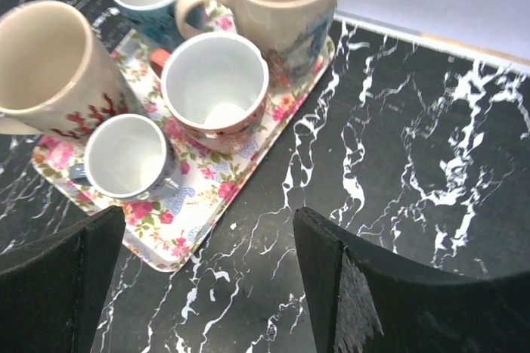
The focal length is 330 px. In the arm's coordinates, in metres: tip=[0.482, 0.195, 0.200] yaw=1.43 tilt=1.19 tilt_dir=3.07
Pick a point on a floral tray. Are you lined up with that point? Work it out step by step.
Floral tray: at (170, 224)
Going straight down, the gripper lands at: (242, 248)
Offset right in the picture: about -0.072 m
Offset up in the picture: about 0.025 m
Picture right, in the arm's axes = (cos(yaw), sin(yaw)) = (cos(1.43), sin(1.43)) = (0.140, 0.990)
Picture up, in the arm's axes = (-sin(yaw), cos(yaw)) = (-0.990, 0.140)
Move = offset right * picture right + offset up * picture up = -0.072 * (0.140, 0.990) + 0.025 * (-0.990, 0.140) = (-0.035, -0.068) m
Target = tip + move = (0.482, 0.195) + (-0.035, -0.068) = (0.447, 0.127) m
Distance to move = sqrt((-0.035)^2 + (-0.068)^2) = 0.076 m
Lined up (within 0.02 m)? 0.076 >= 0.02, so no
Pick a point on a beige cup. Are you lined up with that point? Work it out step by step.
Beige cup: at (50, 81)
Going straight down, the gripper lands at: (242, 248)
Offset right in the picture: about -0.151 m
Offset up in the picture: about 0.133 m
Picture right, in the arm's axes = (cos(yaw), sin(yaw)) = (cos(1.43), sin(1.43)) = (0.140, 0.990)
Picture up, in the arm's axes = (-sin(yaw), cos(yaw)) = (-0.990, 0.140)
Move = offset right * picture right + offset up * picture up = -0.151 * (0.140, 0.990) + 0.133 * (-0.990, 0.140) = (-0.153, -0.131) m
Target = tip + move = (0.482, 0.195) + (-0.153, -0.131) = (0.329, 0.064) m
Distance to move = sqrt((-0.153)^2 + (-0.131)^2) = 0.201 m
Lined up (within 0.02 m)? 0.201 >= 0.02, so no
